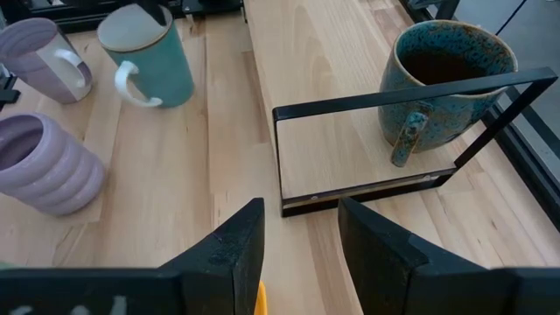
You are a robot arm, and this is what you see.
If the dark teal mug @ 141,43 were picked up and set down at the ribbed purple mug @ 51,170, it would have traveled across the image to the left.
The horizontal direction the ribbed purple mug @ 51,170 must move in the image to reach the dark mottled mug @ 423,123 is right.
Considering only the image's vertical axis, the way the ribbed purple mug @ 51,170 lies from the dark teal mug @ 141,43 is down.
the depth move for the dark mottled mug @ 423,123 to reach the dark teal mug @ 141,43, relative to the camera, is farther
